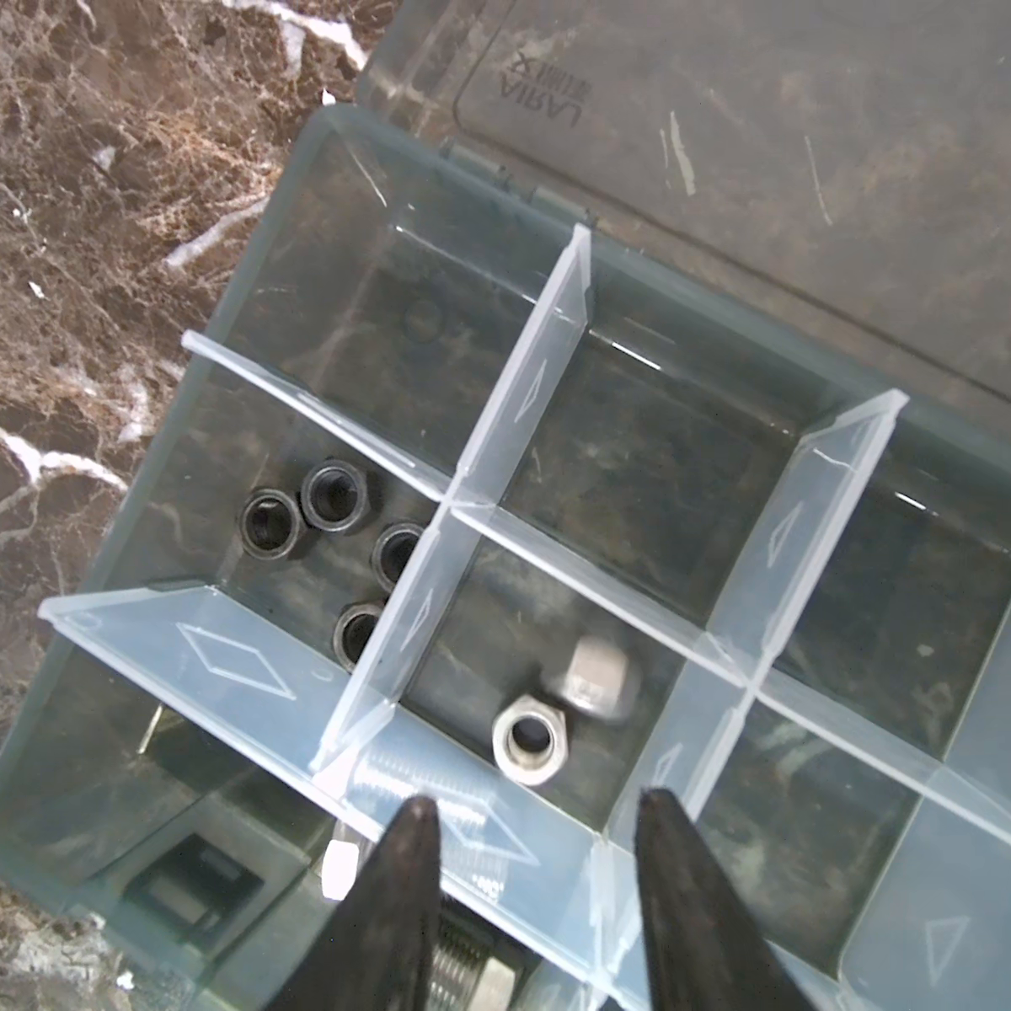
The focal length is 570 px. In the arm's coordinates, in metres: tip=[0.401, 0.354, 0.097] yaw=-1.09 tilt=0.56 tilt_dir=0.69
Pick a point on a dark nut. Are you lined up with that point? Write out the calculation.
Dark nut: at (339, 507)
Where the gripper would land: (567, 699)
Offset right in the image ≈ -0.071 m
Offset up in the image ≈ 0.055 m
Image right, in the arm's axes = (cos(yaw), sin(yaw)) = (cos(-1.09), sin(-1.09)) = (0.462, -0.887)
Image up, in the arm's axes = (-sin(yaw), cos(yaw)) = (0.887, 0.462)
Move = offset right × image right + offset up × image up = -0.071 × (0.462, -0.887) + 0.055 × (0.887, 0.462) = (0.016, 0.088) m
New position = tip + move = (0.401, 0.354) + (0.016, 0.088) = (0.417, 0.442) m
Distance to move = √(0.016² + 0.088²) = 0.089 m
Lined up (within 0.02 m)? 0.089 ≥ 0.02, so no
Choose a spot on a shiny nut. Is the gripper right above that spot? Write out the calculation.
Shiny nut: at (531, 724)
Where the gripper would land: (567, 699)
Offset right in the image ≈ -0.011 m
Offset up in the image ≈ -0.006 m
Image right, in the arm's axes = (cos(yaw), sin(yaw)) = (cos(-1.09), sin(-1.09)) = (0.462, -0.887)
Image up, in the arm's axes = (-sin(yaw), cos(yaw)) = (0.887, 0.462)
Move = offset right × image right + offset up × image up = -0.011 × (0.462, -0.887) + (-0.006) × (0.887, 0.462) = (-0.010, 0.007) m
New position = tip + move = (0.401, 0.354) + (-0.010, 0.007) = (0.391, 0.361) m
Distance to move = √((-0.010)² + 0.007²) = 0.012 m
Lined up (within 0.02 m)? 0.012 < 0.02, so yes
